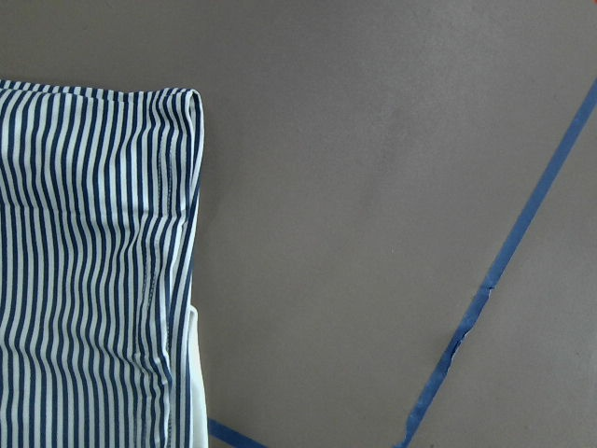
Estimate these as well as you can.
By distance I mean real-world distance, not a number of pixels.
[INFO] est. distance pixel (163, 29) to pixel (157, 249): 14.4 cm
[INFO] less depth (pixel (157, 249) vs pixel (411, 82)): Pixel (157, 249)
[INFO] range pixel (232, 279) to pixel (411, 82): 18.6 cm
